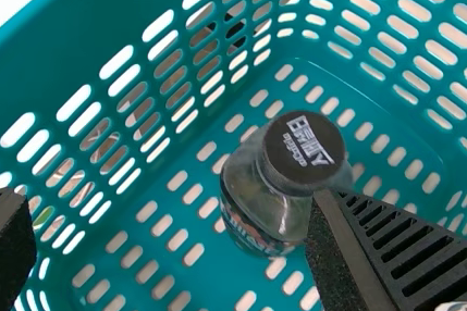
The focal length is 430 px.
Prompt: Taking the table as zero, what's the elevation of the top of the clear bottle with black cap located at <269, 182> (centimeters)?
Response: Around 15.8 centimetres.

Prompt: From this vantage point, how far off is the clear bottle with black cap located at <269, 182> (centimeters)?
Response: Around 20.7 centimetres.

